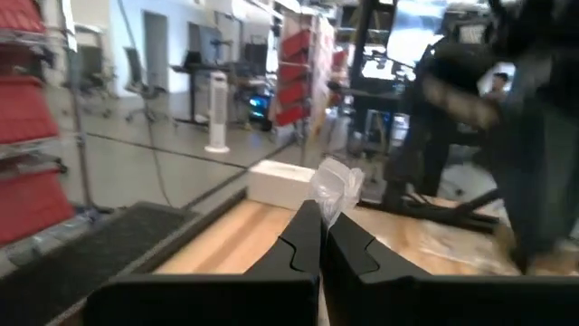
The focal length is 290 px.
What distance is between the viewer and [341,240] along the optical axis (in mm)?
74

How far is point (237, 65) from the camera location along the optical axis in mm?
4409

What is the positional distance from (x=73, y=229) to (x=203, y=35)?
11.259ft

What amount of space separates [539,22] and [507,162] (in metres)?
0.132

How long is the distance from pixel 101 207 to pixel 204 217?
1825 millimetres

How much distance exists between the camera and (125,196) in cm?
221.6

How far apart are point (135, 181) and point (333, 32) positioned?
2767 mm

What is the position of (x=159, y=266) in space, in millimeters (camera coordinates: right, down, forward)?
(-214, 164, 473)

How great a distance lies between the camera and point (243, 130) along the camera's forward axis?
4578 millimetres

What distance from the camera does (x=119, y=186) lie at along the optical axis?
235.8cm

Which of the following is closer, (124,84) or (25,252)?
(25,252)

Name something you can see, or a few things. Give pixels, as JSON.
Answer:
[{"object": "crumpled clear plastic bag", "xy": [334, 188]}]

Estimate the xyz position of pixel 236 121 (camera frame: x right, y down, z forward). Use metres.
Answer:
(-0.826, -0.656, 4.393)

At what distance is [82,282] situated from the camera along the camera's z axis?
0.613 m

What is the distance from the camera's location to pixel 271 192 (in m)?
0.718

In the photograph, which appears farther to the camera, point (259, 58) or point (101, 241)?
point (259, 58)

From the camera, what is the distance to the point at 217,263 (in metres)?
0.499

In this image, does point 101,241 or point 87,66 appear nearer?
point 101,241
